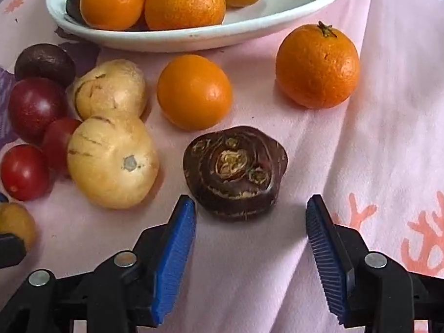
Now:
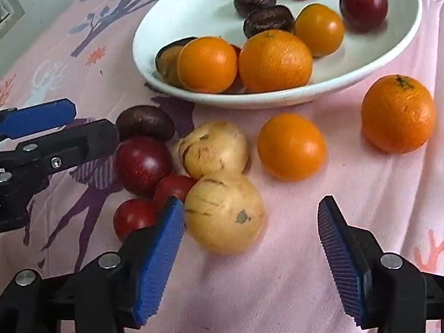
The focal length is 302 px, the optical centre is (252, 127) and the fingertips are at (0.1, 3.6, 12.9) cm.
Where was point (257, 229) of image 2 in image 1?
[148, 180]
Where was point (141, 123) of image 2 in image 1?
[39, 62]
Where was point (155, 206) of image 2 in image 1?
[43, 151]
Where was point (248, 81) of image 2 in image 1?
[151, 18]
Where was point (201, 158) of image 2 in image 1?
[93, 96]
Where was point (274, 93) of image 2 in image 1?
[177, 31]
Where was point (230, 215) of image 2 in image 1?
[114, 158]
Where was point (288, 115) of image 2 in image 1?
[193, 57]
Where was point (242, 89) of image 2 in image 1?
[145, 27]
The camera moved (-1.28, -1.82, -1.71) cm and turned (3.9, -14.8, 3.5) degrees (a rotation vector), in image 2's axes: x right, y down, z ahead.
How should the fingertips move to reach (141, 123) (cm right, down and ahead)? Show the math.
Match in image 1: (39, 62)
Lens distortion: too large to triangulate
Depth by eye ≈ 18.6 cm
Right of the camera ≈ -7.1 cm
Down from the camera ≈ -0.2 cm
Offset = (right, down, depth) − fingertips = (-7.1, -0.2, 18.6) − (0.1, 3.6, 12.9) = (-7.2, -3.8, 5.7) cm
Between the fingers? no
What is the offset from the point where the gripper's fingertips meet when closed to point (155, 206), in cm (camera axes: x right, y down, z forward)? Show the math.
Match in image 1: (43, 151)
Lens distortion: large, but it has little effect on this depth
Corrected for the turn = (43, 151) rotated by (-3.9, 14.8, -3.5) degrees = (144, 177)
Disparity in y = 177 − 206 = -29 px
Pixels from centre = 177 − 127 = 50 px
Depth = (focal length × move down − pixels from centre × move ahead) / disparity = (302 × (-1.82) − 50 × (-1.71)) / (-29) = (-549.64 − (-85.5)) / (-29) = -464.14 / (-29) = 16.0 cm
Right of the camera ≈ -5.4 cm
Down from the camera ≈ 4.5 cm
Offset = (right, down, depth) − fingertips = (-5.4, 4.5, 16.0) − (0.1, 3.6, 12.9) = (-5.5, 0.9, 3.1) cm
Between the fingers? no
